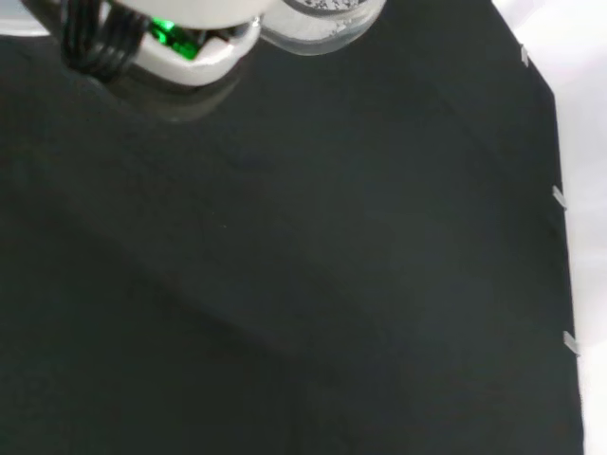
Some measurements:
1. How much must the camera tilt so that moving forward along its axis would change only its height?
Approx. 50°.
